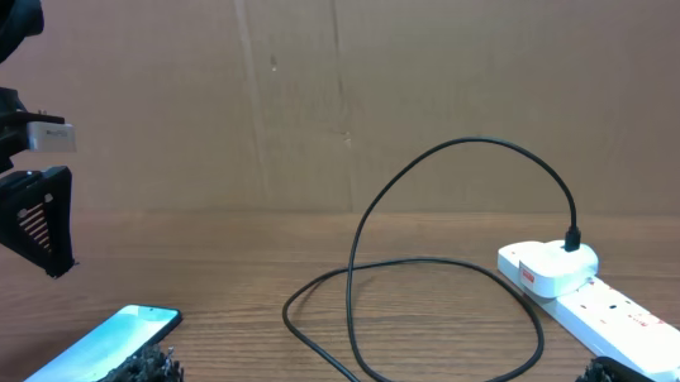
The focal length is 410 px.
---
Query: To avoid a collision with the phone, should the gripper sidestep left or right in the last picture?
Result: right
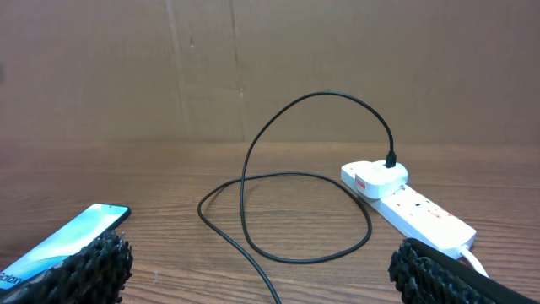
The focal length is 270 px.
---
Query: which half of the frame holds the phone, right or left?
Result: left
